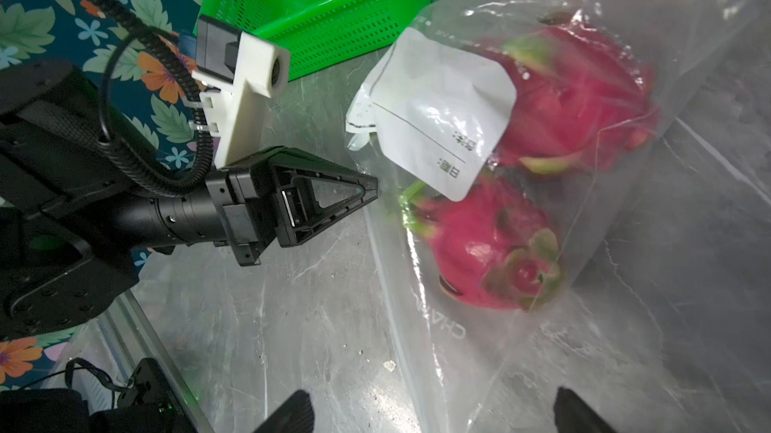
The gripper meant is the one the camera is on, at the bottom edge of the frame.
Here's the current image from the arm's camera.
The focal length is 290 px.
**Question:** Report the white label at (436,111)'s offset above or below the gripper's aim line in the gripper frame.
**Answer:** Up by 0.075 m.

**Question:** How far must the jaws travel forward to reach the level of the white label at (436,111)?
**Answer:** Approx. 0.130 m.

